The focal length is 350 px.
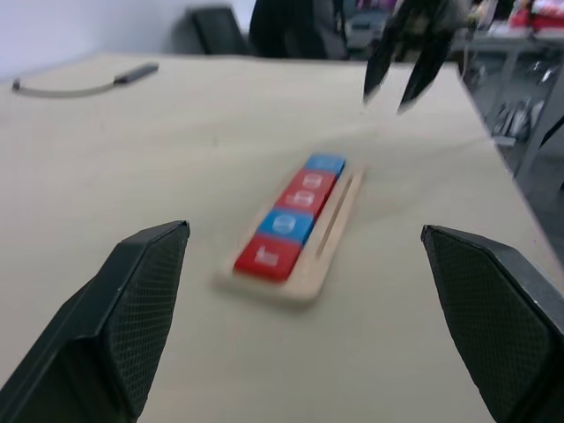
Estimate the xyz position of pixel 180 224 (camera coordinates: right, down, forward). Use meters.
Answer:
(-0.029, 0.003, 0.097)

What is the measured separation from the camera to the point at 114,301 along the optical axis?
0.198 ft

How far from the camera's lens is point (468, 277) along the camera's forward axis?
0.079m

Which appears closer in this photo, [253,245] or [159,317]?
[159,317]

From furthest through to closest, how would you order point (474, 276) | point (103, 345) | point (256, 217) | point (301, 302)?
point (256, 217)
point (301, 302)
point (474, 276)
point (103, 345)

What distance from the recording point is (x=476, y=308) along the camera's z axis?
0.076m

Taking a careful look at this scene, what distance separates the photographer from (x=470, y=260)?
0.258 ft

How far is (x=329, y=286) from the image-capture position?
0.223 m

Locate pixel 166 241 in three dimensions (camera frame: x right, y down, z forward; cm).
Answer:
(-2.9, 0.7, 8.5)

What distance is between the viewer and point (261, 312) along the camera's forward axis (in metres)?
0.205

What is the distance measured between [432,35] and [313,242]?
22.3cm

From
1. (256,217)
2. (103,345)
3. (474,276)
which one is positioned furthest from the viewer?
(256,217)

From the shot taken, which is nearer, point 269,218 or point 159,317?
point 159,317

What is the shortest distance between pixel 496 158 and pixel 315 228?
0.822 ft

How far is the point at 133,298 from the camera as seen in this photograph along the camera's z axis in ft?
0.215

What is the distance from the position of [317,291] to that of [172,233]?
0.141m

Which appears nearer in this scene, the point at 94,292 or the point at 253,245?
the point at 94,292

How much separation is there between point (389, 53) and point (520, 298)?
13.01 inches

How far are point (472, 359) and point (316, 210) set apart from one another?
0.646 feet

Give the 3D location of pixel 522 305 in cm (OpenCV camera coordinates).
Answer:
(4.3, 1.7, 6.3)

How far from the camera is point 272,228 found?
0.248 m

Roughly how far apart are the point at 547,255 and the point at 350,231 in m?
0.140

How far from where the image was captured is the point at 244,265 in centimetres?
22.0
